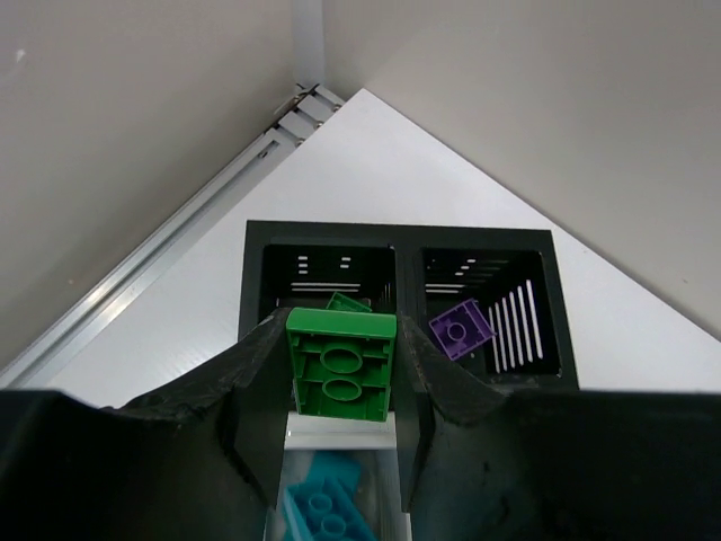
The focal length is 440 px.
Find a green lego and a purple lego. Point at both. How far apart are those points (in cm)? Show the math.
Green lego: at (341, 349), depth ~ 13.8 cm
Purple lego: at (462, 327), depth ~ 31.4 cm
Difference in the image plane ~ 7.9 cm
Depth difference = 31.4 - 13.8 = 17.6 cm
Total distance = sqrt(difference in the image plane**2 + depth difference**2) = sqrt(7.9**2 + 17.6**2) = 19.3 cm
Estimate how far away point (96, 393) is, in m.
0.333
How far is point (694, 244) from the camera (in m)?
0.356
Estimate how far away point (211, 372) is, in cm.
9.3
